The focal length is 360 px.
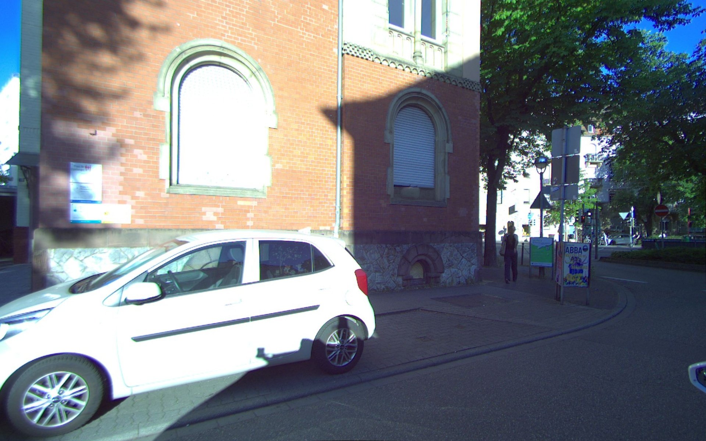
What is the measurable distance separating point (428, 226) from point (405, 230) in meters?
0.83

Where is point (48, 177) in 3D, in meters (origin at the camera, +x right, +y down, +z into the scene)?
(-4.72, -0.67, 5.56)

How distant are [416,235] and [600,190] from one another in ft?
187

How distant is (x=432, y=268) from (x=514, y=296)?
2041 millimetres

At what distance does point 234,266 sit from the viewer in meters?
3.43

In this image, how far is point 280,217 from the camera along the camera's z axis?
7.45 metres

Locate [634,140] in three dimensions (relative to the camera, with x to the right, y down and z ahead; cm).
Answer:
(1352, -382, 1753)

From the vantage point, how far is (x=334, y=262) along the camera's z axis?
398 cm

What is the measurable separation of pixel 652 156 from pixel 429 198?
47.6 feet

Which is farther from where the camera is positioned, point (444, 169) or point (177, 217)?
point (444, 169)

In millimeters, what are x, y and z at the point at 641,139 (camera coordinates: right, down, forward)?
(13590, -3846, 17191)

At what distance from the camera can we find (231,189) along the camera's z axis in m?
7.02

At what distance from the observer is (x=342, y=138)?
779 centimetres

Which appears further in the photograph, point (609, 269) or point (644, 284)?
point (609, 269)

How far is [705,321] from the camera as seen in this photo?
6.00 meters

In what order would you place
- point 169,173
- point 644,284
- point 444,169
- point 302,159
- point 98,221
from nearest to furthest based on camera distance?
point 98,221
point 169,173
point 302,159
point 444,169
point 644,284

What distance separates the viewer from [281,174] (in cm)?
745

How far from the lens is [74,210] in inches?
225

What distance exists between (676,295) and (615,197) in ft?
161

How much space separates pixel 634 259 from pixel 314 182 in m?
18.4

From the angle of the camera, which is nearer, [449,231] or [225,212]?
[225,212]

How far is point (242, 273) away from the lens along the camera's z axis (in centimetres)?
342

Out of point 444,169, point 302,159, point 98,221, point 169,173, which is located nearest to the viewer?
point 98,221
